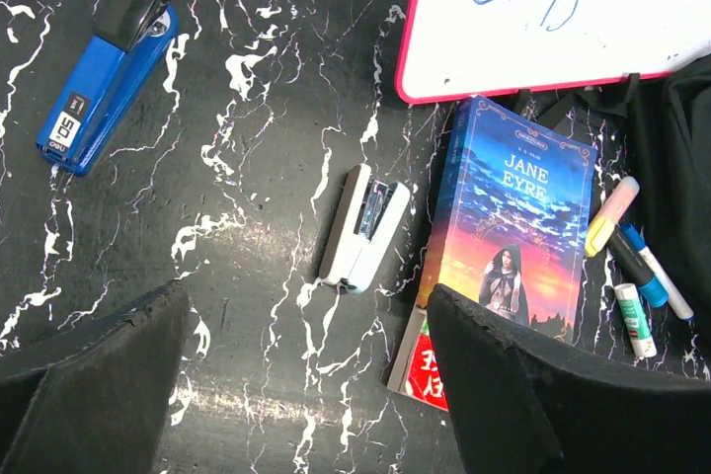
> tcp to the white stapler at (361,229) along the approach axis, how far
About 14.9cm along the axis.
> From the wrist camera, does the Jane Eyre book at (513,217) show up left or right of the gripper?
I'd say right.
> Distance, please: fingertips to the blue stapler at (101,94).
Estimated at 21.9cm.
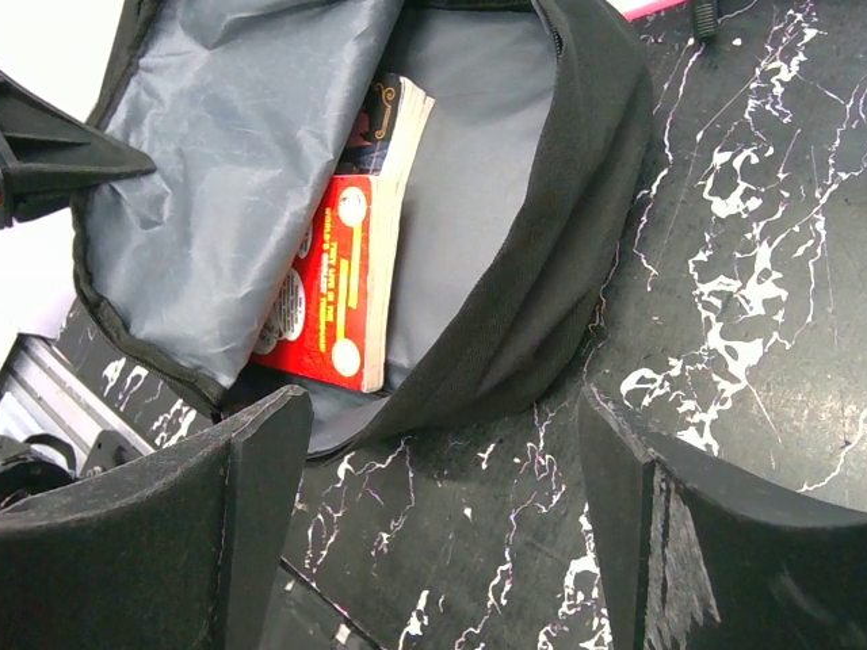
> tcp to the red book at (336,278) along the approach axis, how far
About 17.4cm along the axis.
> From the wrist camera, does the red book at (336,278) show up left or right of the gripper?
I'd say left.
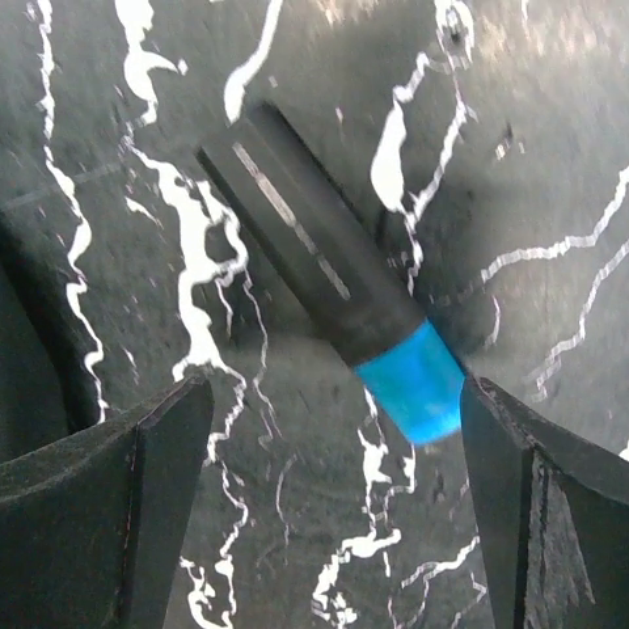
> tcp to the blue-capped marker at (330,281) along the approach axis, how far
About 2.3cm along the axis.
